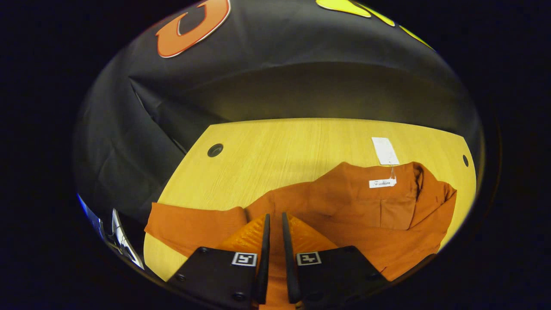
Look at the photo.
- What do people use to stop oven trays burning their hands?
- Oven gloves or a thick cloth
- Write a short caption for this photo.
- A gripper reaches toward an item of clothing laid out on a tabletop.
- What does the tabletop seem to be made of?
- Light wood or wood-look laminate
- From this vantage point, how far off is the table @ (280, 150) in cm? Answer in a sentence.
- That's 30.8 cm.
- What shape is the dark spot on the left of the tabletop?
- It is round, though it looks slightly oval from this angle.
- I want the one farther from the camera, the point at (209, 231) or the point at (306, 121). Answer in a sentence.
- The point at (306, 121) is the farther one.
